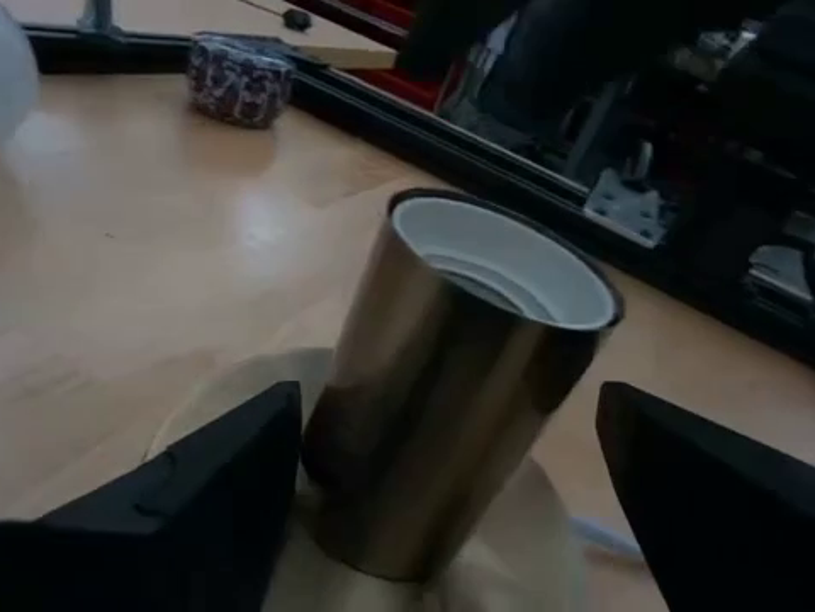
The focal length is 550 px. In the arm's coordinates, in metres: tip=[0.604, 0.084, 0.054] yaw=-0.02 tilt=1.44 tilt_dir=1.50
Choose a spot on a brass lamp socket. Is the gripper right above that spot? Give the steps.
Brass lamp socket: at (445, 408)
Where the gripper would land: (374, 545)
Gap right in the picture ~ -0.006 m, after correcting for the viewing angle (in raw pixels, the point is right of the landing spot)
Gap up in the picture ~ -0.013 m, after correcting for the viewing angle (in raw pixels, the point is above the landing spot)
Picture right, in the arm's axes = (cos(yaw), sin(yaw)) = (cos(-0.02), sin(-0.02)) = (1.000, -0.020)
Picture up, in the arm's axes = (-sin(yaw), cos(yaw)) = (0.020, 1.000)
Move = gap right * picture right + gap up * picture up = -0.006 * (1.000, -0.020) + (-0.013) * (0.020, 1.000) = (-0.006, -0.013) m
Goal = tip + move = (0.604, 0.084) + (-0.006, -0.013) = (0.598, 0.071) m
Distance to move = sqrt((-0.006)**2 + (-0.013)**2) = 0.014 m
Lined up (within 0.02 m)? 0.014 < 0.02, so yes
